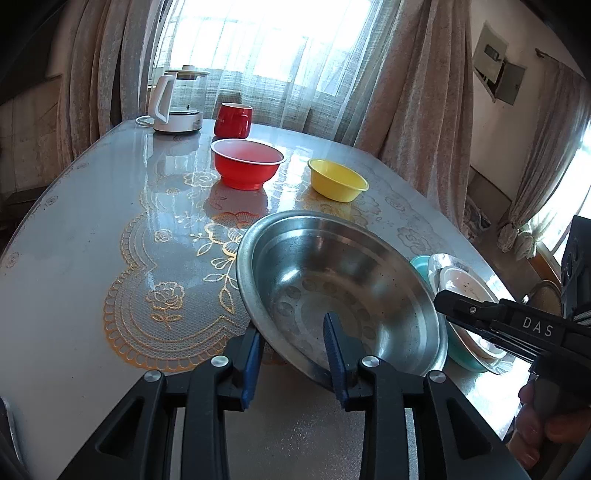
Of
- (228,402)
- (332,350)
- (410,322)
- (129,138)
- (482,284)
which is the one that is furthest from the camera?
(129,138)

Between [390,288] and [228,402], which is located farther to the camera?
[390,288]

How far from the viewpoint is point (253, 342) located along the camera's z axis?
0.095m

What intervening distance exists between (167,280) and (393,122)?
45.62 inches

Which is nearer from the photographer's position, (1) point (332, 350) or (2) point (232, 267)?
(1) point (332, 350)

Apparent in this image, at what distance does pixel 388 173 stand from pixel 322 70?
24.43 inches

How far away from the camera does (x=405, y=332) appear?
0.583ft

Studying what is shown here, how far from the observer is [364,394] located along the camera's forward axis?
66mm

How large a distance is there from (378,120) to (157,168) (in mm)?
1007

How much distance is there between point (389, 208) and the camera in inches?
17.86

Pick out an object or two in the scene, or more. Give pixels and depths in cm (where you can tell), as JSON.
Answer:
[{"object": "red mug", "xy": [233, 120], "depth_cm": 44.2}, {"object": "white kettle", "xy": [174, 107], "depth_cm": 42.5}, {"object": "yellow bowl", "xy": [338, 179]}, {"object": "red bowl", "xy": [248, 163], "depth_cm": 27.0}, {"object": "steel basin", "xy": [340, 292], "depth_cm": 21.0}, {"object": "table", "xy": [74, 240]}]

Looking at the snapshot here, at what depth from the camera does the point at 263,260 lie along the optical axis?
17.1cm

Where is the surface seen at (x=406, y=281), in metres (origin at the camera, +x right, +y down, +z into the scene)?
(0.109, 0.023, 0.199)

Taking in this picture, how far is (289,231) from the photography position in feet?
0.633

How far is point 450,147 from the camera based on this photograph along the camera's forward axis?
0.961m

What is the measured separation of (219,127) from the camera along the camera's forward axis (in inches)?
17.96

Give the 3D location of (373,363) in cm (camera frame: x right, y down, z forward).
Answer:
(3.0, 4.0, 7.7)

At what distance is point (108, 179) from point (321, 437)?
0.412 m
